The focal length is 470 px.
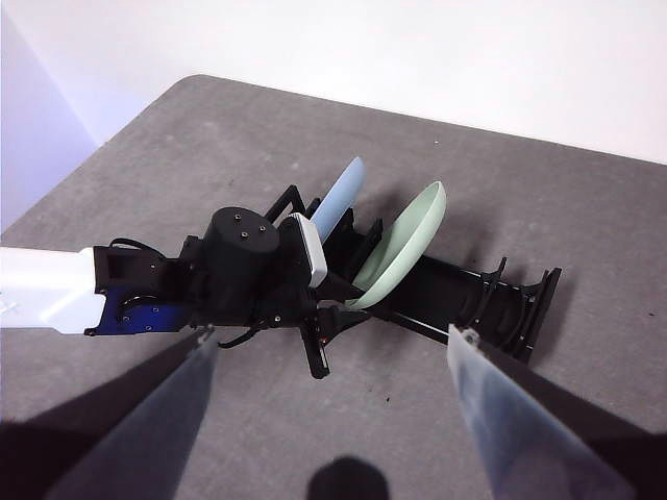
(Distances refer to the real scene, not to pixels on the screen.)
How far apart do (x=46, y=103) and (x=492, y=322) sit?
136.0 centimetres

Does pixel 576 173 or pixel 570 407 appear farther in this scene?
pixel 576 173

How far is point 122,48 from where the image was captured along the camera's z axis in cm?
115.3

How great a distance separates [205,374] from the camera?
118 mm

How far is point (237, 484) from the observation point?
1.756 feet

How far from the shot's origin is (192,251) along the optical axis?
16.06 inches

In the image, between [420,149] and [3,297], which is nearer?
[3,297]

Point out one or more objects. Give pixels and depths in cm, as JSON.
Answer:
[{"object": "rack", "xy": [500, 297], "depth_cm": 62.6}, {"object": "blue plate", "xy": [339, 192], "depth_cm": 57.8}]

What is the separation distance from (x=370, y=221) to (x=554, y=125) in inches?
13.78

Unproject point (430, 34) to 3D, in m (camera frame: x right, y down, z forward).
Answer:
(0.146, -0.350, 0.773)

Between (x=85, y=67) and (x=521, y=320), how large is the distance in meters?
1.293

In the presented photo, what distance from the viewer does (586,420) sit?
0.085 m

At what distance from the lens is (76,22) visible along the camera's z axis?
116.0 centimetres

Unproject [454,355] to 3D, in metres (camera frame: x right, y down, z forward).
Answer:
(0.032, 0.030, 0.131)

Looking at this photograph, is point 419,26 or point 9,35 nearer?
point 419,26

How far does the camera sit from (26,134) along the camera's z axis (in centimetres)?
131.8

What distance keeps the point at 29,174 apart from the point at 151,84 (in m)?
0.489

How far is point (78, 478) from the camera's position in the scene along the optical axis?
7.0 centimetres
